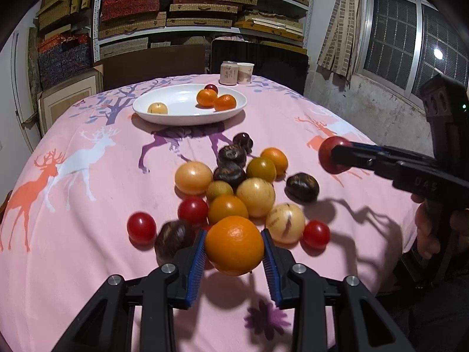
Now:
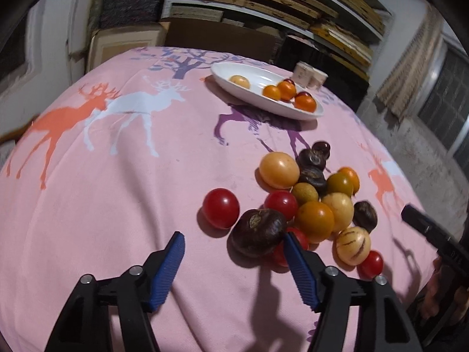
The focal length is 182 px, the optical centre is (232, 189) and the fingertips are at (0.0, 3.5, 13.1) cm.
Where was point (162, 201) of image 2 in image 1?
[104, 234]
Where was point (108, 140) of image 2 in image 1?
[63, 199]
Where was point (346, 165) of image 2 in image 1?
[270, 146]
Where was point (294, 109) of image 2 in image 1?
[211, 114]
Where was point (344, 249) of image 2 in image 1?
[272, 231]
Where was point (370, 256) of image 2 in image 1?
[308, 228]
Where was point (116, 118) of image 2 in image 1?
[66, 180]
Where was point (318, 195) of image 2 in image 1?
[231, 188]
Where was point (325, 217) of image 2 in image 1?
[233, 208]
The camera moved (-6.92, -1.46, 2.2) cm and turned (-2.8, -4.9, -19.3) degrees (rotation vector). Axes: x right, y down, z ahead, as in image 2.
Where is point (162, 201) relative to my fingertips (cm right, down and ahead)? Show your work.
In image 1: (104, 234)
Lens distortion: too large to triangulate
Estimated depth ≈ 13.8 cm
Right of the camera ≈ -5.7 cm
Down from the camera ≈ 0.9 cm
Offset = (right, down, depth) - fingertips = (-5.7, 0.9, 13.8) - (0.0, 3.5, 13.1) = (-5.7, -2.6, 0.7) cm
If I closed now, would that point be between the fingertips? no
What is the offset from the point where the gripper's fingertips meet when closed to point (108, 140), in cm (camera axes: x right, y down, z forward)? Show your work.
In image 1: (63, 199)
Lens distortion: too large to triangulate
Estimated depth ≈ 16.4 cm
Right of the camera ≈ -13.9 cm
Down from the camera ≈ -5.5 cm
Offset = (right, down, depth) - fingertips = (-13.9, -5.5, 16.4) - (0.0, 3.5, 13.1) = (-13.9, -9.0, 3.3) cm
If I closed now, would that point be between the fingertips? no
